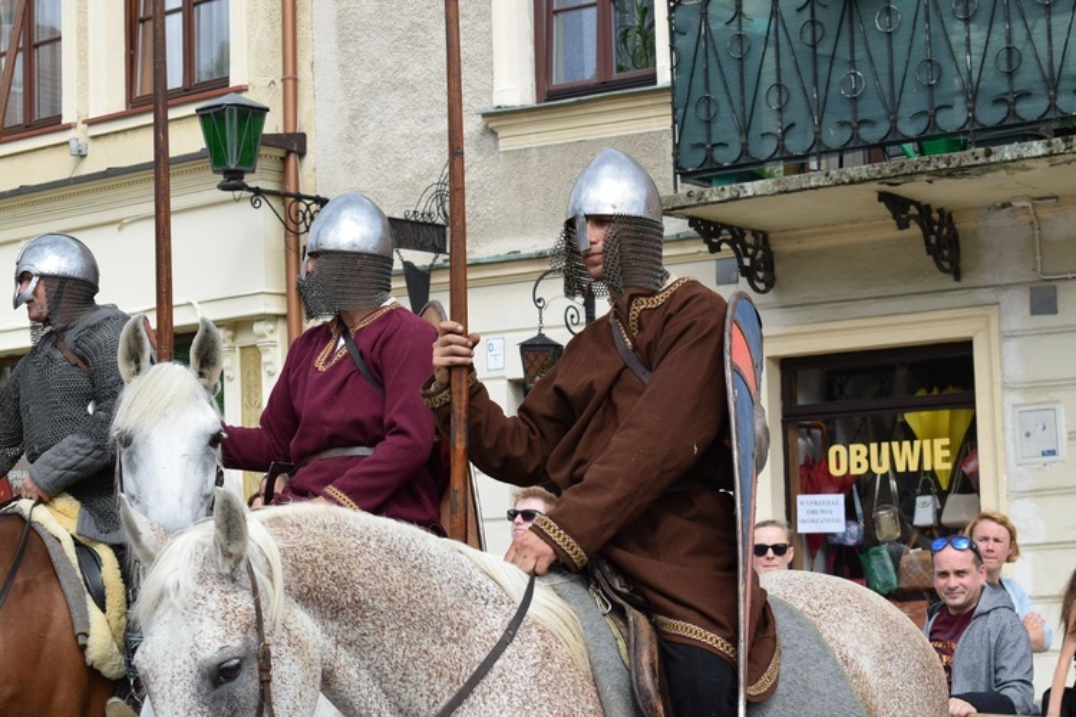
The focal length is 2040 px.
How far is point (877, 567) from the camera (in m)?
12.531
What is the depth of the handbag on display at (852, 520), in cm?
1276.6
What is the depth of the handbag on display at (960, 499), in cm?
1232.0
